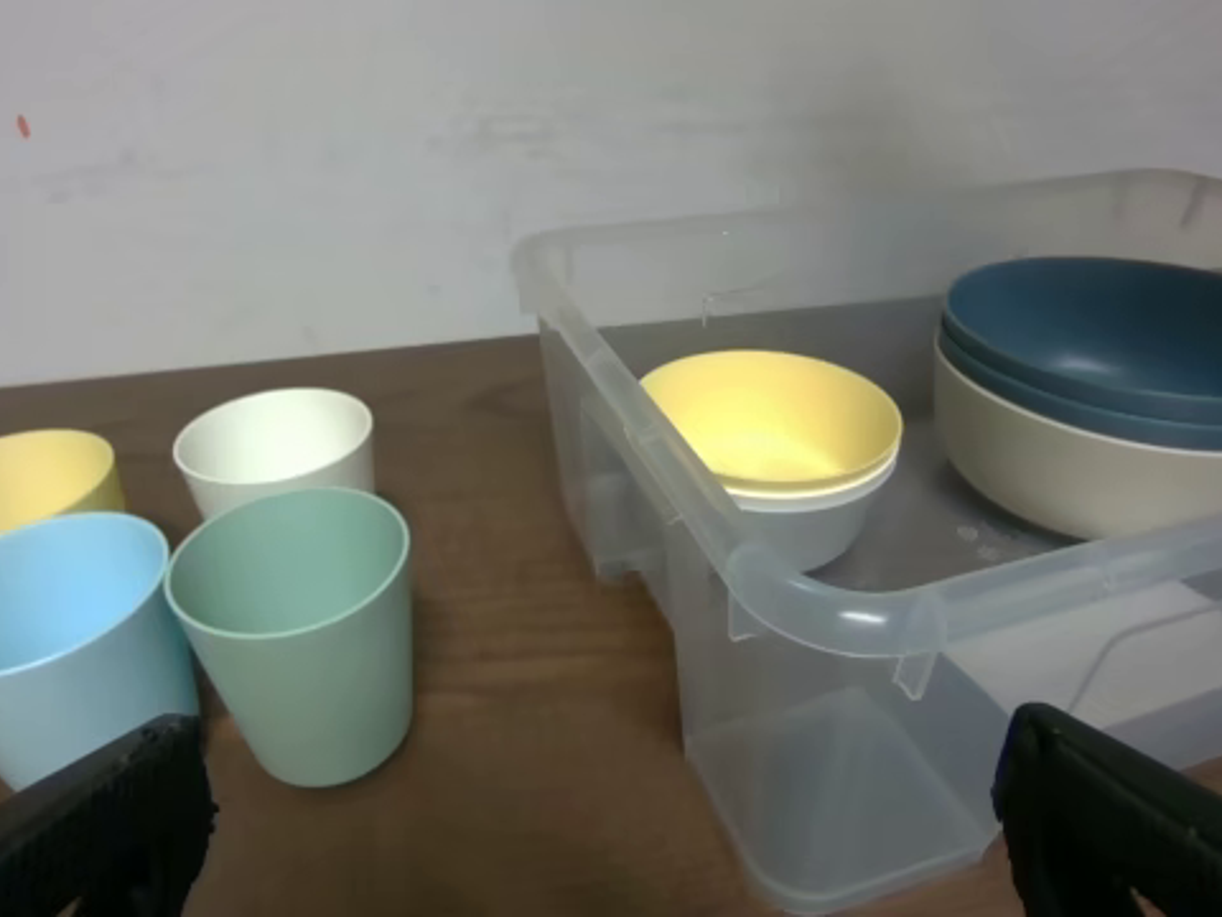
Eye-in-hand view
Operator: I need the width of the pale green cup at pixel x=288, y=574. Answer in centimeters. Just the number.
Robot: 6.6
